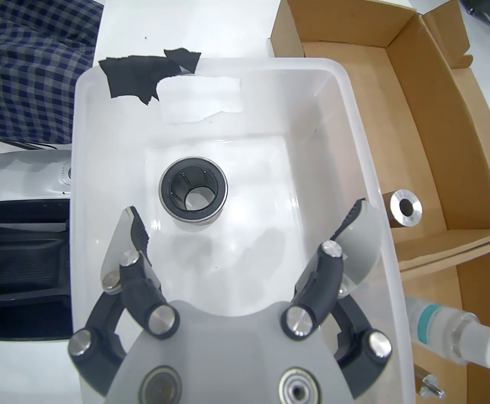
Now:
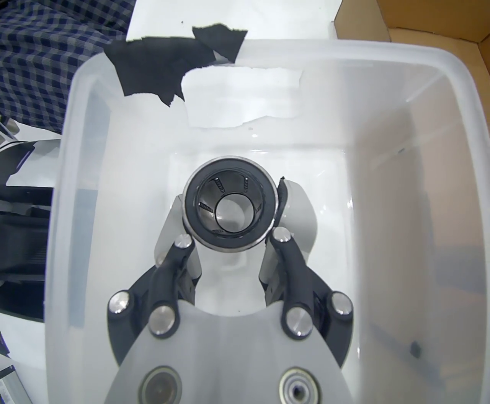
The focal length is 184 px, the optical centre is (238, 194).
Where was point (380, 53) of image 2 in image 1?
[288, 64]
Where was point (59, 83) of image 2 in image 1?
[23, 94]
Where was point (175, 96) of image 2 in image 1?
[152, 97]
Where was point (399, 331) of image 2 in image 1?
hidden
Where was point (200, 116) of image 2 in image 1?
[170, 113]
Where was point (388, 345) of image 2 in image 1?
hidden
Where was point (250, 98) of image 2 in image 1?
[207, 98]
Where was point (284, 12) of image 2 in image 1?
[230, 30]
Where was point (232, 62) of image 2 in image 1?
[193, 73]
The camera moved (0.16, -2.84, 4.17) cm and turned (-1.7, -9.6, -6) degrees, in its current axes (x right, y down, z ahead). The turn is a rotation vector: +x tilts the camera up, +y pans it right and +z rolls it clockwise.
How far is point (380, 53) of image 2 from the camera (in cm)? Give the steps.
In image 1: (288, 64)
Lens distortion: too large to triangulate
Depth by eye ≈ 7.9 cm
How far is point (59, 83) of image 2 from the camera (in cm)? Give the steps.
In image 1: (23, 94)
Lens distortion: too large to triangulate
Depth by eye ≈ 26.1 cm
